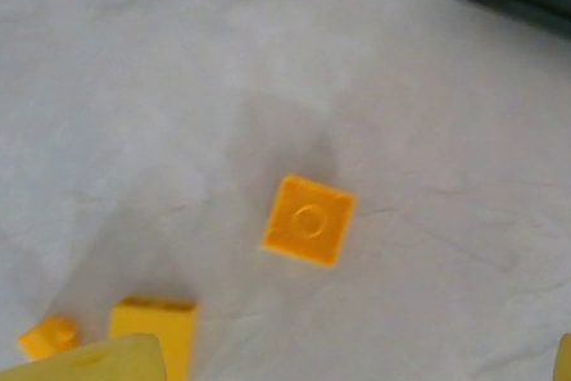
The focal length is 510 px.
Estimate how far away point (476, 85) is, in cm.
22.9
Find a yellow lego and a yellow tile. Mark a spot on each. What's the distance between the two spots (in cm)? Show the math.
Yellow lego: at (309, 220), depth: about 21.0 cm
Yellow tile: at (53, 338), depth: about 20.1 cm
Offset in the image plane: about 11.3 cm
Depth offset = 21.0 - 20.1 = 0.9 cm
Total distance = sqrt(offset in the image plane^2 + depth offset^2) = sqrt(11.3^2 + 0.9^2) = 11.3 cm
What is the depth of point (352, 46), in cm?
22.3
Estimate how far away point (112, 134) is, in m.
0.214
